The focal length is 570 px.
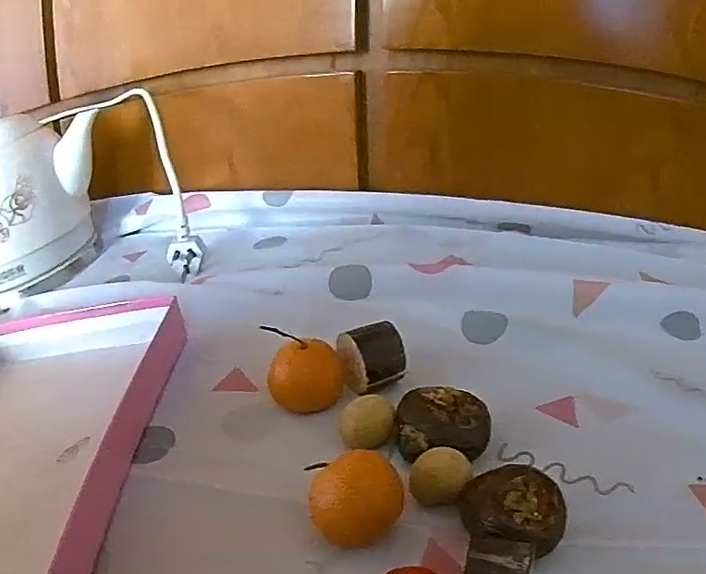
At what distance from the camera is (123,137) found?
1.943ft

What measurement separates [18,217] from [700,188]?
62.1 cm

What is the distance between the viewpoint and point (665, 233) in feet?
1.493

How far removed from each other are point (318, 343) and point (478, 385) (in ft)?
0.300

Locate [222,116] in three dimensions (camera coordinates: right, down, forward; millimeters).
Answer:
(-137, -177, 556)

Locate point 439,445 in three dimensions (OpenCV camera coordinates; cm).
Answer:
(3.8, 7.1, 24.7)

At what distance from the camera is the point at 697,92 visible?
0.419 m

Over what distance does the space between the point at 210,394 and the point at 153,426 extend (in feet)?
0.126

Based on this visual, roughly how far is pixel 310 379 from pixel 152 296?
17.6 centimetres

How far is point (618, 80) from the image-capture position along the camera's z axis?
440 millimetres

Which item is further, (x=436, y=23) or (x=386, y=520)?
(x=436, y=23)

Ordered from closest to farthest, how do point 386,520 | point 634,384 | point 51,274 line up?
1. point 386,520
2. point 634,384
3. point 51,274

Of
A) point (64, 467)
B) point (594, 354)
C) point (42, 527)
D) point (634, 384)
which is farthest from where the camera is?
point (594, 354)

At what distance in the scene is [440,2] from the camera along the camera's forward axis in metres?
0.457

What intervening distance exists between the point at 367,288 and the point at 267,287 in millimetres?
73

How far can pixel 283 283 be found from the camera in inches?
16.21

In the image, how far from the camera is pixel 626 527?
0.206 meters

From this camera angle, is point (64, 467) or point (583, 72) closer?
point (64, 467)

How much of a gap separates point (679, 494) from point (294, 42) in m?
0.485

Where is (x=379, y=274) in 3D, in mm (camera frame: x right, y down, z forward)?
(18, -9, 395)

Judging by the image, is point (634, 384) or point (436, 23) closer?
point (634, 384)

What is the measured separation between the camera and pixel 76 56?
56.5 centimetres

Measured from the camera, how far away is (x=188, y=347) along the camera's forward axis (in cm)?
36.2
